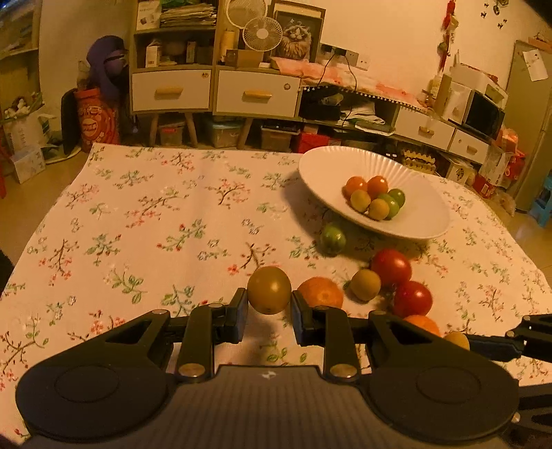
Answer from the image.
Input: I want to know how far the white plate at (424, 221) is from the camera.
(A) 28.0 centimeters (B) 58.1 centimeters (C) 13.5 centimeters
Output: (A) 28.0 centimeters
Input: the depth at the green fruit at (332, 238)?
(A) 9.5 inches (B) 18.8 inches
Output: (A) 9.5 inches
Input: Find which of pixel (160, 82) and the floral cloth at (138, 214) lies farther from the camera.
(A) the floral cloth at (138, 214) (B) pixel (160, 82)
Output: (B) pixel (160, 82)
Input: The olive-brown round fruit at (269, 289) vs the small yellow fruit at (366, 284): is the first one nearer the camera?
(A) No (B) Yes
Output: (B) Yes
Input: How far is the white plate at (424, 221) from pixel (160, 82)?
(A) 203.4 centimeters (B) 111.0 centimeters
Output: (B) 111.0 centimeters
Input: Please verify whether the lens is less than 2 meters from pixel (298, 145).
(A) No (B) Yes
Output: (B) Yes
